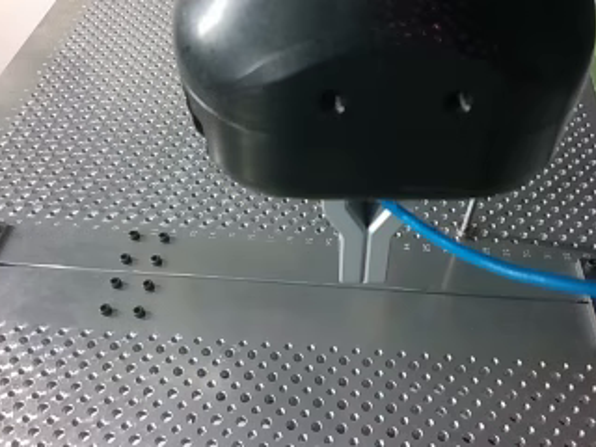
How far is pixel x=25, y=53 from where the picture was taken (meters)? 0.808
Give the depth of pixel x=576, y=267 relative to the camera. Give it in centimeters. 54.9
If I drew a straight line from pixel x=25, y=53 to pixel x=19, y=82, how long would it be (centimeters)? 7.2
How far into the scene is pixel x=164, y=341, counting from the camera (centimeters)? 50.0
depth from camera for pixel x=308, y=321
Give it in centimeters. 51.2
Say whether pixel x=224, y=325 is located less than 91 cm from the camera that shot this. yep
